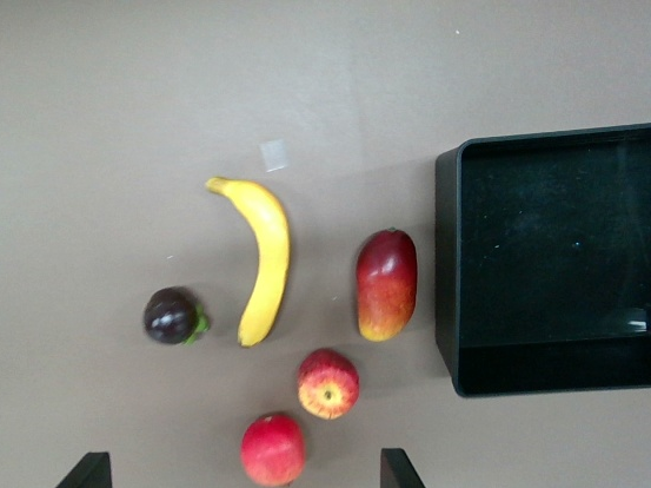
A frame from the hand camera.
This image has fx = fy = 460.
Looking down the gripper's axis, how far ahead of the tips is the banana? Answer in centimeters. roughly 31.4 cm
Distance the end effector must still advance to draw level with the red apple near 272,447? Answer in centimeters. roughly 33.8 cm
Give me the side offset to the red apple near 272,447, measured from the fingertips. Answer in centimeters. right by 0.4 cm
